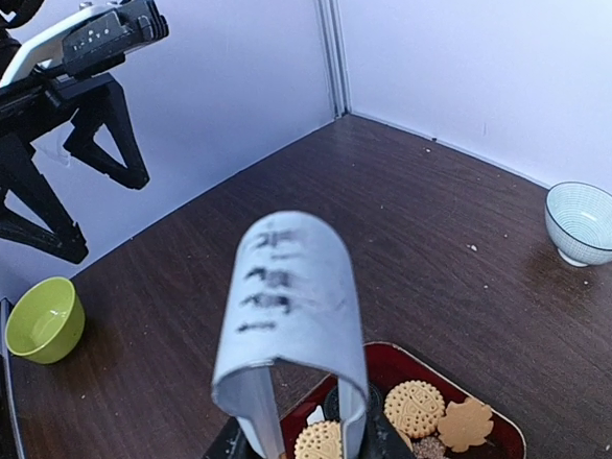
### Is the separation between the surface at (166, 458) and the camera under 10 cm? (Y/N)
N.

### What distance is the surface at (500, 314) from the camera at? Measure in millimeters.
Roughly 297 mm.

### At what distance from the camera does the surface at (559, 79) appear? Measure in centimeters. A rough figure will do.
Somewhere near 35 cm.

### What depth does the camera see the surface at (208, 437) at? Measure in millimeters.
Roughly 254 mm from the viewpoint.

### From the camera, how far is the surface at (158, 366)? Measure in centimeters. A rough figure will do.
The depth is 31 cm.

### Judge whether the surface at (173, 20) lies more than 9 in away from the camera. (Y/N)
Y.

